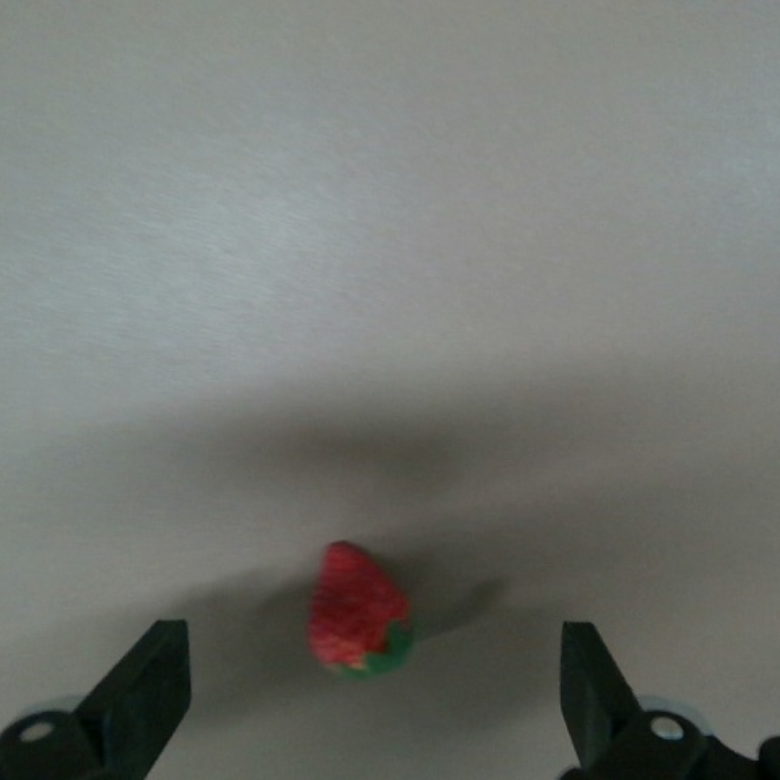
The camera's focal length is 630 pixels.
tcp to the strawberry along the approach axis, how far
[millimeters]
10 millimetres
The strawberry sideways from the fingers: how far, in millimeters?
Left by 4 millimetres
